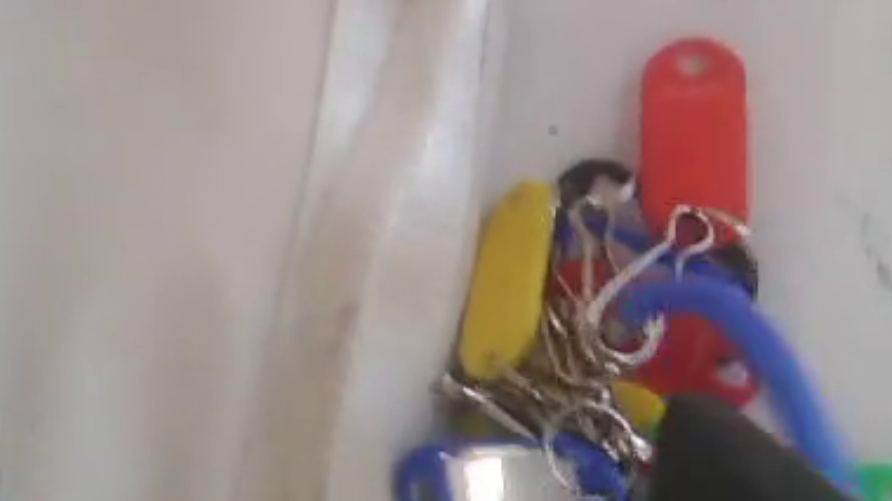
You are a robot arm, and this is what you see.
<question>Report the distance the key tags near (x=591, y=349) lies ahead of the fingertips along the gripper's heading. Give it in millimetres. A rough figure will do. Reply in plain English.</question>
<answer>To be level with the key tags near (x=591, y=349), the gripper must still advance 95 millimetres.</answer>
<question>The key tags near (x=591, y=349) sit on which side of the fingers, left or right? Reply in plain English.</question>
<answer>To grasp the key tags near (x=591, y=349), the jaws have to slide right.</answer>
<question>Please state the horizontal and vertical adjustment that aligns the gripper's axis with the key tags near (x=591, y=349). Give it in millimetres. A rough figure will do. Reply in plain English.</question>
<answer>The in-plane displacement from the gripper axis to the key tags near (x=591, y=349) amounts to 52 millimetres right and 41 millimetres down.</answer>
